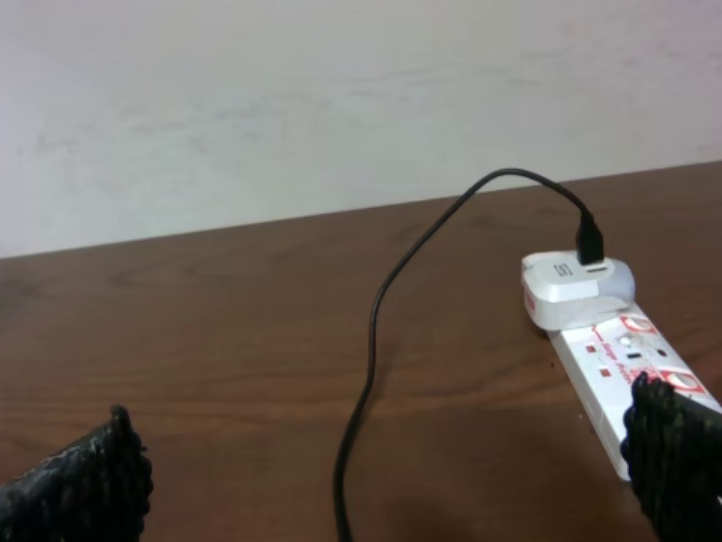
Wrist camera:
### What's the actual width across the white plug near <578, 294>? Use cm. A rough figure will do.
Maybe 4 centimeters.

